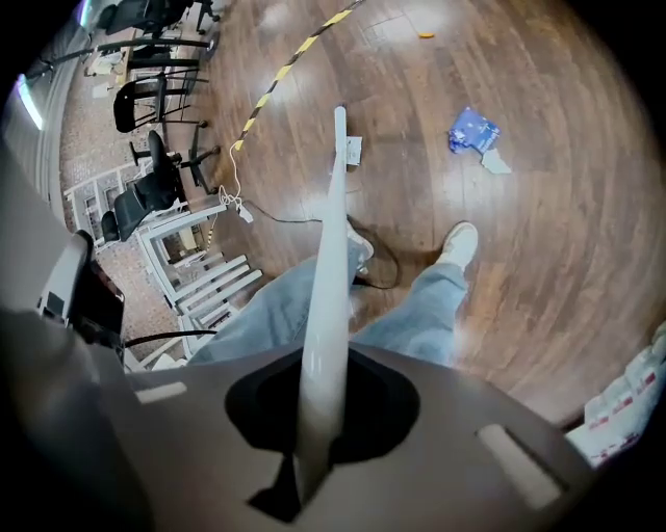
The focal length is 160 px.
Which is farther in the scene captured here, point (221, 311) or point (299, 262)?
point (221, 311)

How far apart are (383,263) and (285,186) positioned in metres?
0.61

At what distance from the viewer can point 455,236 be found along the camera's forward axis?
1.387ft

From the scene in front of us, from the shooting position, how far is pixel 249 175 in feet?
2.85

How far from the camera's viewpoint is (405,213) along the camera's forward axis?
509mm

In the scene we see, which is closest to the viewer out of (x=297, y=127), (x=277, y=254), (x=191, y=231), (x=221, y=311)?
(x=297, y=127)

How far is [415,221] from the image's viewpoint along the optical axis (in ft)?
1.65

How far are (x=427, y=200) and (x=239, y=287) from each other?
136.4cm

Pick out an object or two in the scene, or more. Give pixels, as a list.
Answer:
- white broom handle (331, 240)
- white scrap (496, 161)

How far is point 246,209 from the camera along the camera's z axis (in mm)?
1055

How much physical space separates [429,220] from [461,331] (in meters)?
0.54

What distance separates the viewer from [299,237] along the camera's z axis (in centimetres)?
87.4

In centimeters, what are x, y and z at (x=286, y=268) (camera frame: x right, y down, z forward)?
(-30.6, 4.5, 109.8)

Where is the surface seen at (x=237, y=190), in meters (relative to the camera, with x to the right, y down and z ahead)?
(-0.682, -0.535, 1.014)

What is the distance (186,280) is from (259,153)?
1.24m

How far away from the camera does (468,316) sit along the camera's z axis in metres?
0.52

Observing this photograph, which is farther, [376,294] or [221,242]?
[221,242]

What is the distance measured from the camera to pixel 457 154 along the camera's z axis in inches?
12.96
